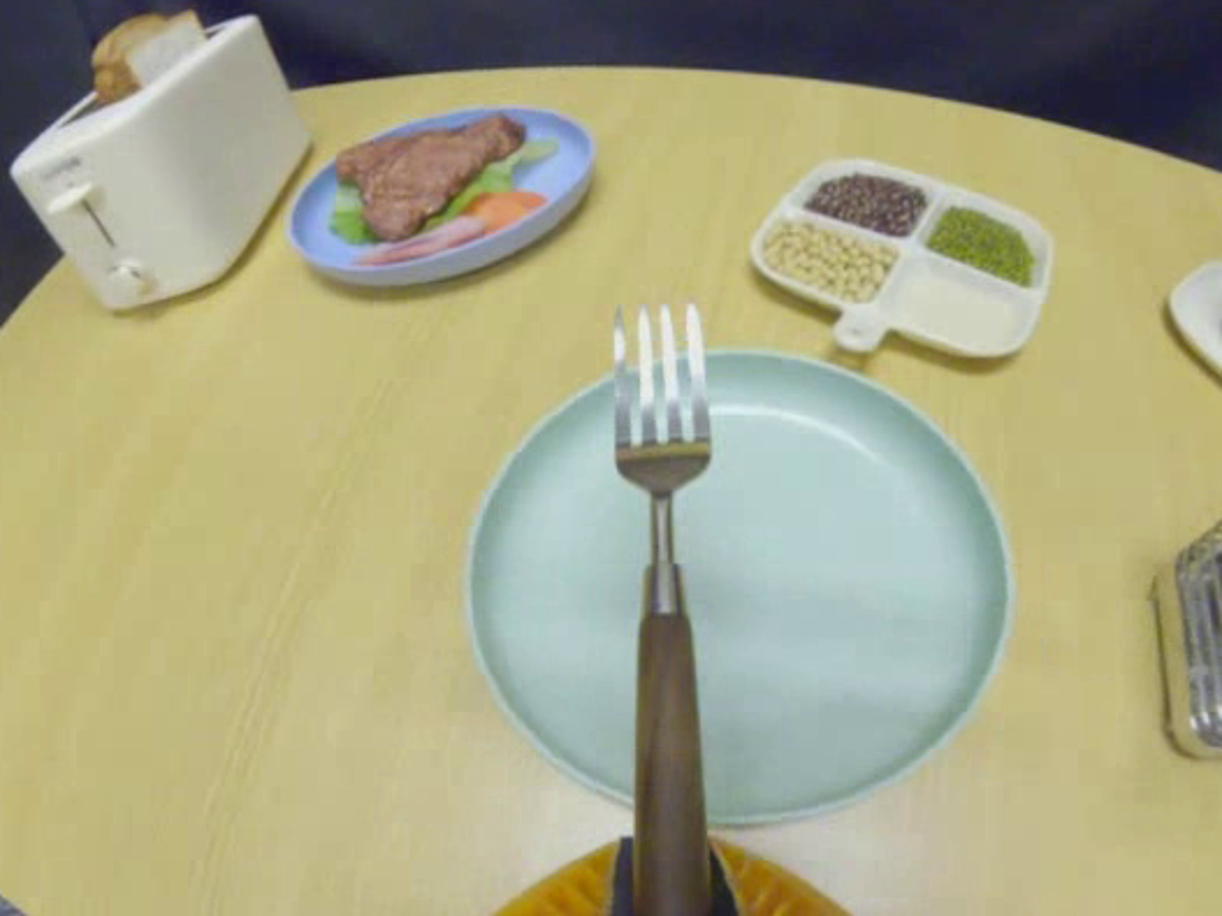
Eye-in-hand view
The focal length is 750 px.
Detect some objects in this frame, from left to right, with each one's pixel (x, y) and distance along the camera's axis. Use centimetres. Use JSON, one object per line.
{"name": "white toaster", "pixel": [154, 193], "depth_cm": 29.5}
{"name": "steak", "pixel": [402, 182], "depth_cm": 39.2}
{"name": "blue oval plate", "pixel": [555, 163], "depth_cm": 42.8}
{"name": "light green plate", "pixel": [847, 569], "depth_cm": 28.8}
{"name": "white divided tray", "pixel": [926, 297], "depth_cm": 36.4}

